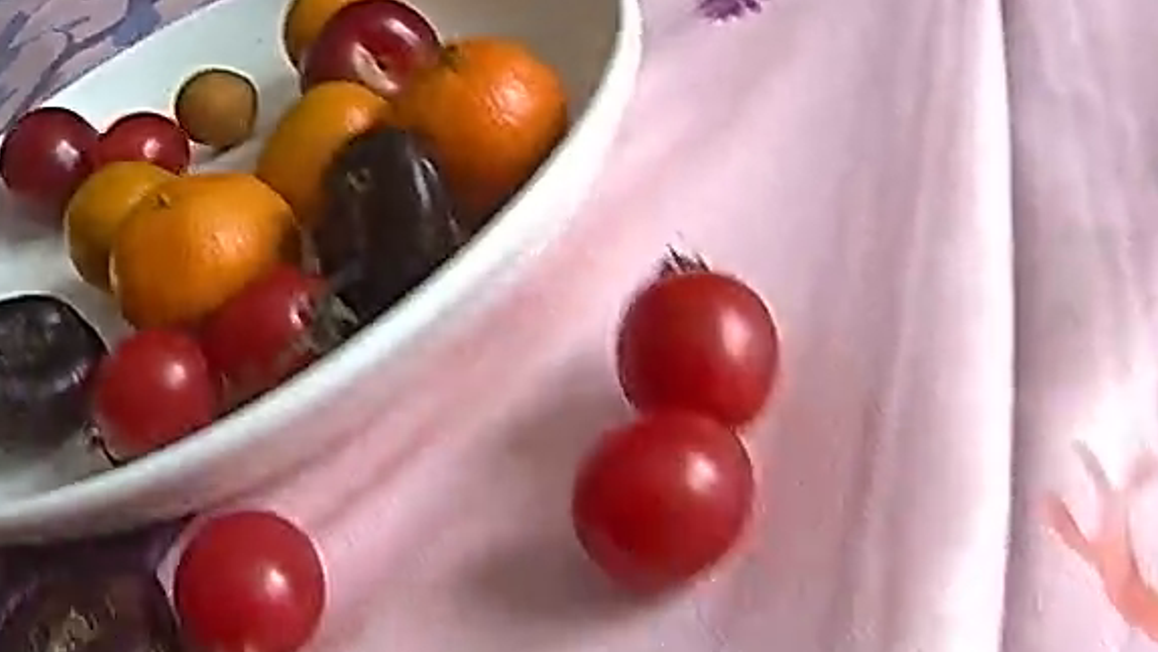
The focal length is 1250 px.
[INFO] the red cherry tomato at pixel (x=668, y=479) grasp width: 3.1 cm.
[INFO] the red cherry tomato at pixel (x=668, y=479) depth value: 19.6 cm.
